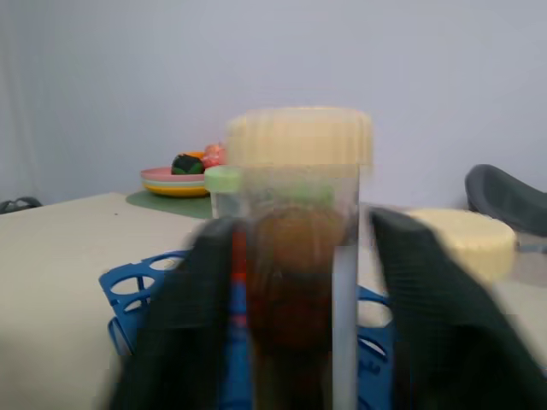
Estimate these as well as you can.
What depth does the camera see the surface at (x=492, y=211) at?
1) 38.0 cm 2) 81.9 cm 3) 17.6 cm 4) 176.3 cm
-> 1) 38.0 cm
In the actual world, the surface at (x=322, y=297) is how far from the surface at (x=330, y=257)?
-> 1.1 cm
what is distance of the surface at (x=322, y=297) to the camera
1) 8.6 cm 2) 24.3 cm 3) 14.5 cm
-> 1) 8.6 cm
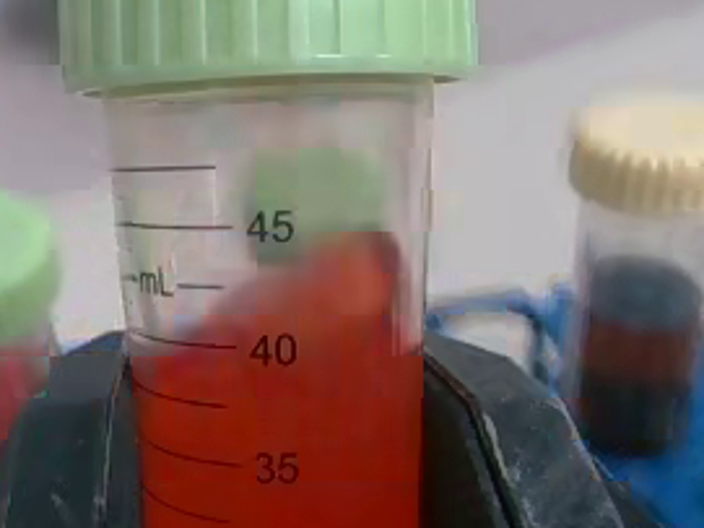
What depth does the camera see the surface at (x=167, y=420) at?
1) 8.1 cm 2) 27.3 cm 3) 14.9 cm 4) 50.1 cm
-> 1) 8.1 cm
In the actual world, the surface at (x=510, y=443) is how far from the surface at (x=55, y=401)?
1) 3.5 cm 2) 1.1 cm 3) 2.0 cm 4) 6.1 cm
-> 1) 3.5 cm
what is distance of the surface at (x=274, y=329) to the camera
1) 11.2 cm 2) 7.7 cm
-> 2) 7.7 cm
